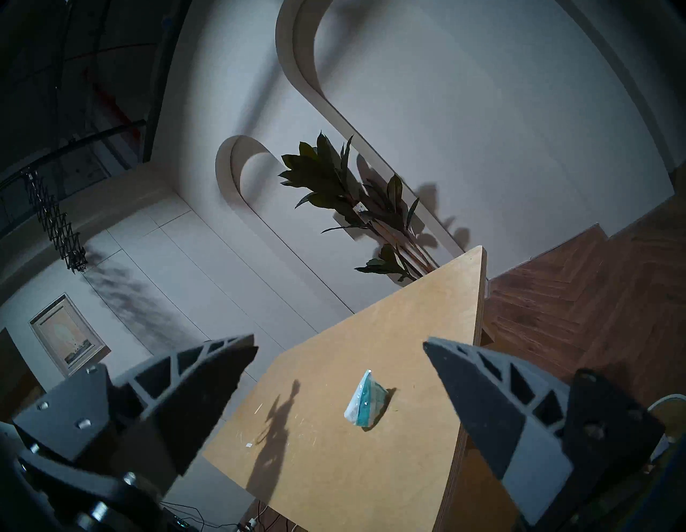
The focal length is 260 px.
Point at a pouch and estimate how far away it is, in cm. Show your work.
Pixel: (365, 405)
Opposite edges: (356, 425), (379, 383)
Size in pixels = √((379 - 356)² + (425 - 383)²) = 48 px
Physical size ≈ 7.4 cm
Depth = focal length × physical size / size in pixels = 260 × 7.4 / 48 = 40.1 cm
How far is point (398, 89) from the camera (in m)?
1.427
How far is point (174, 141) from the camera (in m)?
2.238
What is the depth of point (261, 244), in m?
2.442
